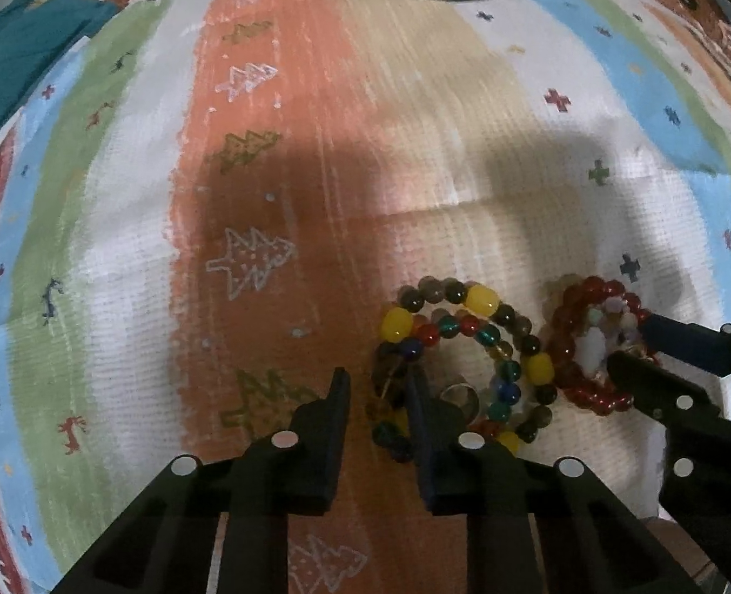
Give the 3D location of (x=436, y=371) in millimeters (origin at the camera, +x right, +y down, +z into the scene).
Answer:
(28, 30, 130)

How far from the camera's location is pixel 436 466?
0.065m

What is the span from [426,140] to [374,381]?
0.391 feet

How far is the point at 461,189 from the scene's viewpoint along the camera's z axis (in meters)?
0.148

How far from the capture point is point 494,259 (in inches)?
5.50

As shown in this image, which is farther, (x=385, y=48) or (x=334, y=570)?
(x=385, y=48)

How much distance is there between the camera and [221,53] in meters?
0.179

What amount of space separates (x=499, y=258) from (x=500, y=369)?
0.161ft

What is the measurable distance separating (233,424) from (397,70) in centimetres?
20.9

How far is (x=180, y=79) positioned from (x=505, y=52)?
0.766ft

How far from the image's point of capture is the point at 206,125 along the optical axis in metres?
0.161

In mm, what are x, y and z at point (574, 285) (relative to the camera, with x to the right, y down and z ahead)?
(98, -5, 134)

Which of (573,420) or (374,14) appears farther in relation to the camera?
(374,14)

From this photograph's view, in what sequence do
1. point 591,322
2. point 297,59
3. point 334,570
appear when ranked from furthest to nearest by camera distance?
point 297,59
point 591,322
point 334,570

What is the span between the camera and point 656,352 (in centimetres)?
11.5

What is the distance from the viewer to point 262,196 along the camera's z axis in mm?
148

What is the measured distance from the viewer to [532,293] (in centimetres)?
13.6

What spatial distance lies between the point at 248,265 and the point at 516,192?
0.132m

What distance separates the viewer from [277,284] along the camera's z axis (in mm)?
138

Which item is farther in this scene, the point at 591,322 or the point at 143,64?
the point at 143,64

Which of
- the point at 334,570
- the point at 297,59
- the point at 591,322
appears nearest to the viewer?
the point at 334,570

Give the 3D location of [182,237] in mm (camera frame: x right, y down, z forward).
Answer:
(-89, -29, 143)

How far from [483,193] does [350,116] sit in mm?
81
